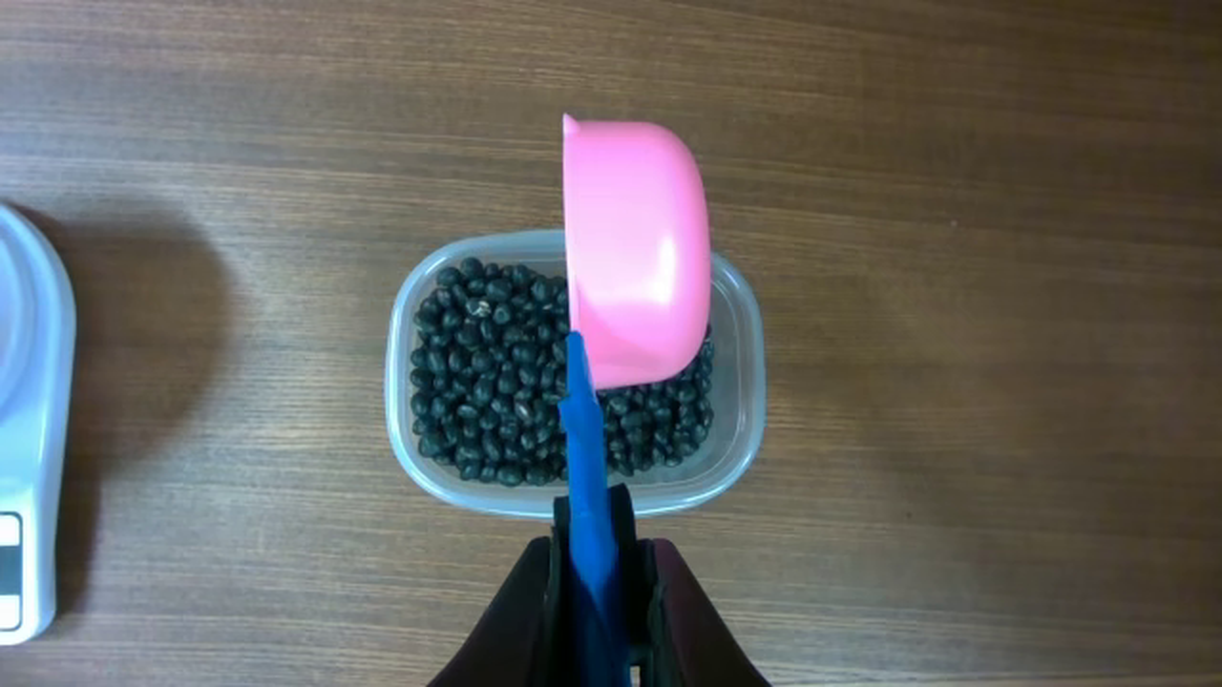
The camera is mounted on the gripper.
To grasp the pink scoop, the gripper must open about 32 mm.
Measured end to end, the pink scoop is approximately 62 mm.
